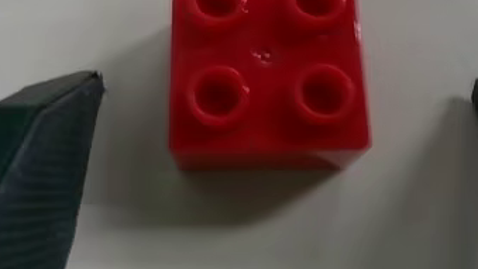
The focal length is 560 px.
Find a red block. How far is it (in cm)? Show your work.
Pixel: (267, 71)
Opposite edges: (171, 70), (363, 70)
Apparent span = 363 - 171 = 192 px
Physical span ≈ 3.1 cm
Depth = focal length · physical span / apparent span = 560 · 3.1 / 192 = 9.0 cm
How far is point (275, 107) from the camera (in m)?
0.089
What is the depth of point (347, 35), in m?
0.093
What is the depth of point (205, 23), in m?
0.092
